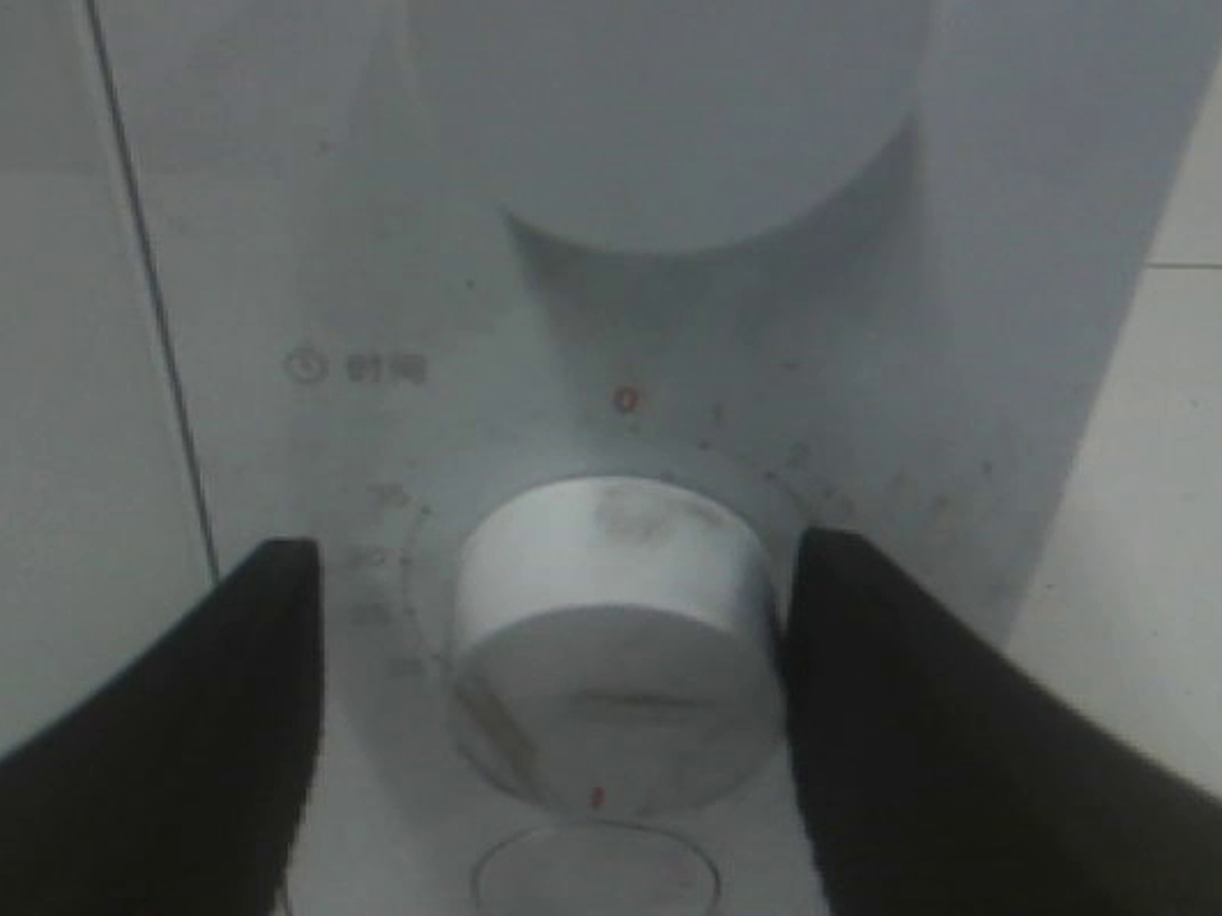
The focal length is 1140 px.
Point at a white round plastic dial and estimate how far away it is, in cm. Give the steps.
Pixel: (666, 42)
Edge pixels: (403, 32), (928, 32)
Size in pixels = 928 - 403 = 525 px
Physical size: about 3.6 cm
Distance = focal length * physical size / size in pixels = 1140 * 3.6 / 525 = 7.8 cm
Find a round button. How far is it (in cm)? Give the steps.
Pixel: (574, 868)
Edge pixels: (477, 869), (714, 869)
Size in pixels = 714 - 477 = 237 px
Physical size: about 3.4 cm
Distance = focal length * physical size / size in pixels = 1140 * 3.4 / 237 = 16.4 cm
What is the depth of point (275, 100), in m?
0.10
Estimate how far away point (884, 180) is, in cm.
10.2
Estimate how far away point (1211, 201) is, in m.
0.44
